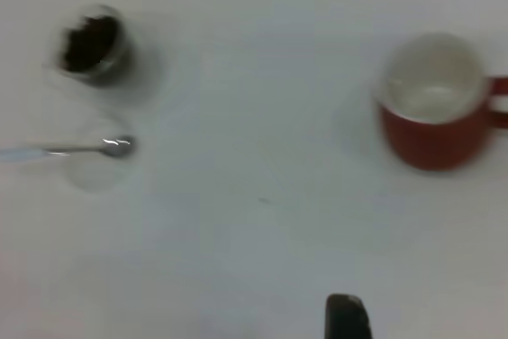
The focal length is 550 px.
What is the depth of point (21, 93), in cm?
66.3
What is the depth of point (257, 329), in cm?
46.2
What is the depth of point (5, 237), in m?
0.593
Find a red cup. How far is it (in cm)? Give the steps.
Position in the image: (436, 92)
Edge pixels: (420, 38), (480, 150)
Apparent size = sqrt((480 - 420)**2 + (150 - 38)**2) = 127 px
Real size ~ 10.0 cm
Distance = focal length * real size / apparent size = 550 * 10.0 / 127 = 43.3 cm
